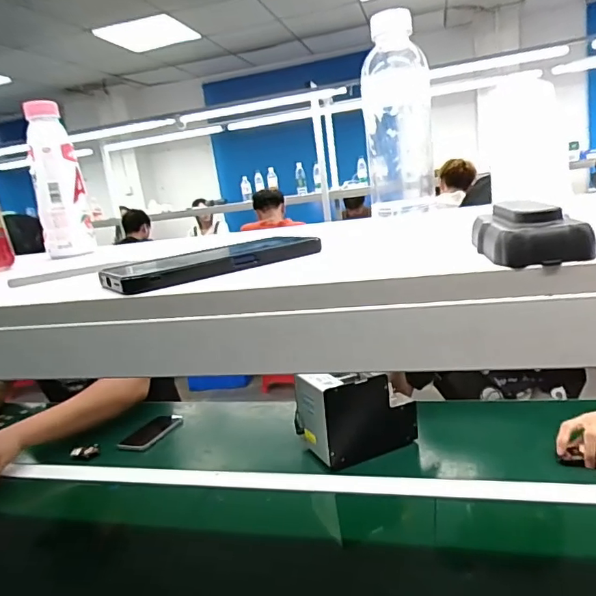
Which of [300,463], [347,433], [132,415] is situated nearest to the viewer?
[347,433]

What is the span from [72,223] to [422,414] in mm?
694

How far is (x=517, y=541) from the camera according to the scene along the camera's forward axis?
37.66 inches

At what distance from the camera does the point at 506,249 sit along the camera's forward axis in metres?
0.266

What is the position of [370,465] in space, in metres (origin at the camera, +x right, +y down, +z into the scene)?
(0.122, 0.281, 0.841)

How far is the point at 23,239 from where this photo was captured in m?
1.077

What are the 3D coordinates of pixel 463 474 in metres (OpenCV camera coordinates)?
(0.254, 0.272, 0.774)

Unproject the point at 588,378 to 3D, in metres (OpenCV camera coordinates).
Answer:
(0.633, 0.176, 1.093)

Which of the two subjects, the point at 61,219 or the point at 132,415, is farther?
the point at 132,415

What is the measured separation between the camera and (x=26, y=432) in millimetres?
854

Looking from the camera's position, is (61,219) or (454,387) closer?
(61,219)

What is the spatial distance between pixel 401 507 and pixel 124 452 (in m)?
0.517

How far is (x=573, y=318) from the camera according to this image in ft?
2.045

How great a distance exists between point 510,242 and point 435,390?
3.346ft

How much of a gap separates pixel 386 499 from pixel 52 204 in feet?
2.270

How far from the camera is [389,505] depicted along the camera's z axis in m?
0.858

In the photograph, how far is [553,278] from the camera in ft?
0.847

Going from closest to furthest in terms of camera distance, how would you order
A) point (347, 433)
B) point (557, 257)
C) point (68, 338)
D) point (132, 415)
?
1. point (557, 257)
2. point (68, 338)
3. point (347, 433)
4. point (132, 415)

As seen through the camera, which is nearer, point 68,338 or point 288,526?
point 68,338

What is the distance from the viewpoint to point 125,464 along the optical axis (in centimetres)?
95.2

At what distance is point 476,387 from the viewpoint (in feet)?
3.869

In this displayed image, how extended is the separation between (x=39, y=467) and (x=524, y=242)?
3.144 ft

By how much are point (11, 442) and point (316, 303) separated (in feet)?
2.547
